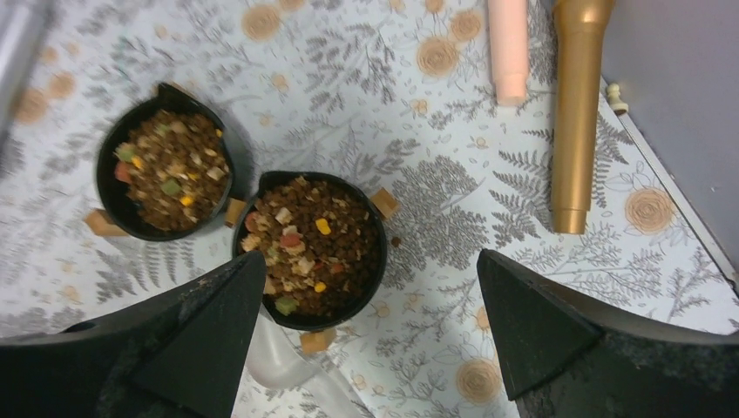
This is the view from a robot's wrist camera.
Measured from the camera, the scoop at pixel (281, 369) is 303 mm away.
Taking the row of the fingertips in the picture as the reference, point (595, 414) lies below it.
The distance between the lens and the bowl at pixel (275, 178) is 295 mm.
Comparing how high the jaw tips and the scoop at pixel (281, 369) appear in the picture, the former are higher.
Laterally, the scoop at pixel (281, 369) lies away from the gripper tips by 73 mm left.
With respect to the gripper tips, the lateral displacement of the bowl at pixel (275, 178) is 75 mm left.
